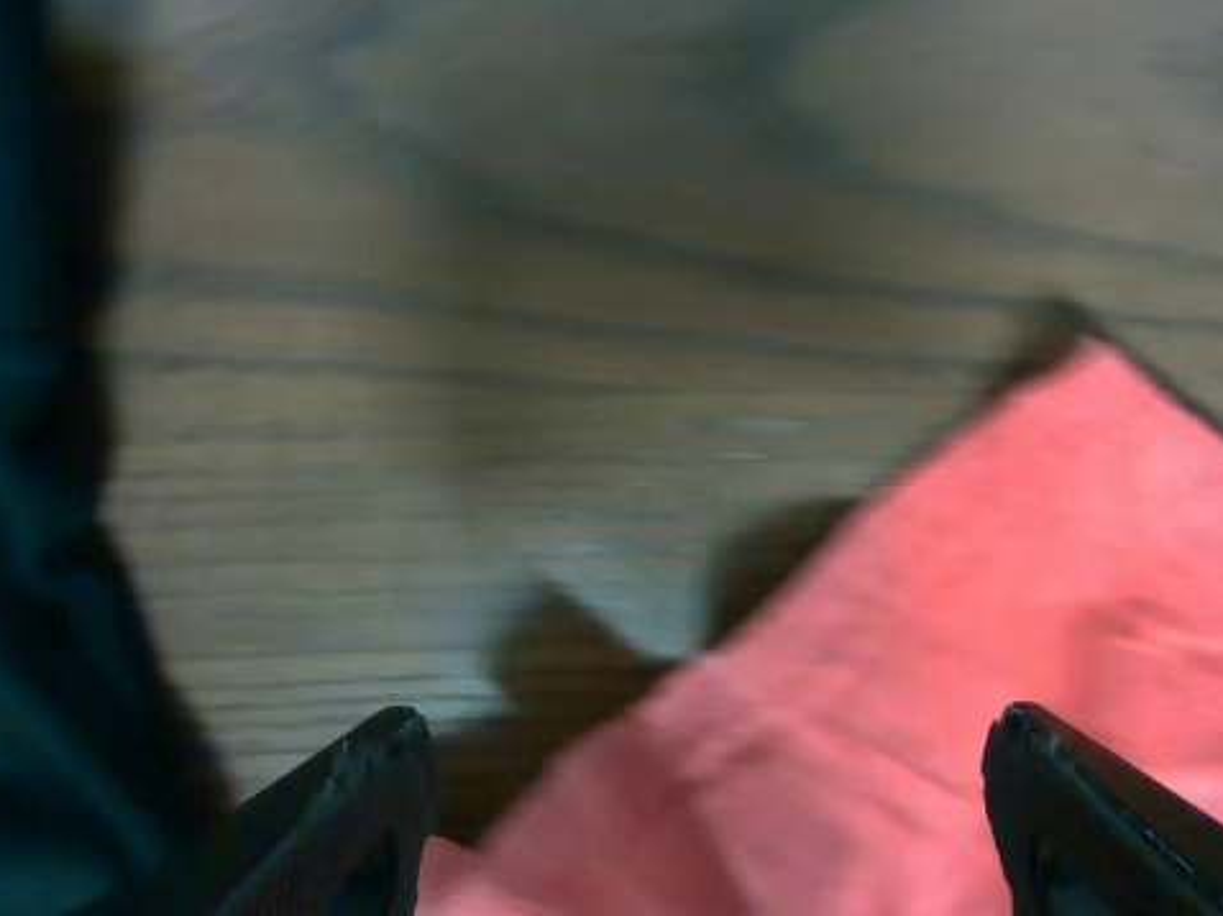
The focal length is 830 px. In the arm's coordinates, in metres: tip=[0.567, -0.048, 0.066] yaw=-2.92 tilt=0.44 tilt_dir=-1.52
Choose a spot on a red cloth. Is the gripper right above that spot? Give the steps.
Red cloth: at (1091, 571)
Spot straight below the gripper: (679, 616)
Offset right in the picture ~ 0.085 m
Offset up in the picture ~ 0.009 m
Picture right, in the arm's axes = (cos(yaw), sin(yaw)) = (cos(-2.92), sin(-2.92)) = (-0.976, -0.220)
Picture up, in the arm's axes = (-sin(yaw), cos(yaw)) = (0.220, -0.976)
Move = offset right * picture right + offset up * picture up = 0.085 * (-0.976, -0.220) + 0.009 * (0.220, -0.976) = (-0.081, -0.027) m
Target = tip + move = (0.567, -0.048) + (-0.081, -0.027) = (0.486, -0.075) m
Length of the move = sqrt((-0.081)**2 + (-0.027)**2) = 0.085 m
Lined up (within 0.02 m)? 0.085 >= 0.02, so no
